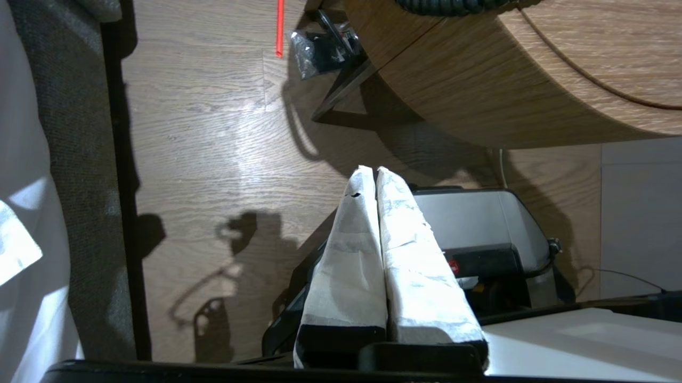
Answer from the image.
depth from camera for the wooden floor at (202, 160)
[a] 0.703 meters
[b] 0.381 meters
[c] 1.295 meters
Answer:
[a] 0.703 meters
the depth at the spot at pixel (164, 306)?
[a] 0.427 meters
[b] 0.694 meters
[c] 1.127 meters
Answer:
[b] 0.694 meters
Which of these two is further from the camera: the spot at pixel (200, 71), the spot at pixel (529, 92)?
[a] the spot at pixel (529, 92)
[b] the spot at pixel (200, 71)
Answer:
[b] the spot at pixel (200, 71)
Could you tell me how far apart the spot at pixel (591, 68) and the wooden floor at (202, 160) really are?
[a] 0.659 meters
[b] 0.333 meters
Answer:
[a] 0.659 meters
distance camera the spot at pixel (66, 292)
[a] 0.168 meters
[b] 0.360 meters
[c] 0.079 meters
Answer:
[b] 0.360 meters
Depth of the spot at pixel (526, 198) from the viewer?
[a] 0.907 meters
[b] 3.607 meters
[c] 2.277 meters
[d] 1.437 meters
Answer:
[a] 0.907 meters
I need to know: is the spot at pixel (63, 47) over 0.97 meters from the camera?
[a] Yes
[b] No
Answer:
[b] No
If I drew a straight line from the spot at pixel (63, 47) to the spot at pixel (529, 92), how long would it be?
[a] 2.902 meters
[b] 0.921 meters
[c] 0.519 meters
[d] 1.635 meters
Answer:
[c] 0.519 meters
